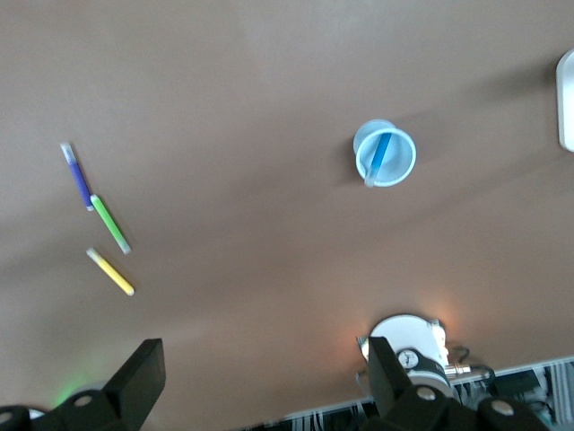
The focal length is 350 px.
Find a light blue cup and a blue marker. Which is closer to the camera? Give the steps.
Light blue cup: pixel (399, 159), depth ≈ 58.0 cm
Blue marker: pixel (68, 153), depth ≈ 65.3 cm
Comparison: 58.0 < 65.3
Answer: light blue cup
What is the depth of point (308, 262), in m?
0.727
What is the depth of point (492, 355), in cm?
80.1
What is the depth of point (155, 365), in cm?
14.0
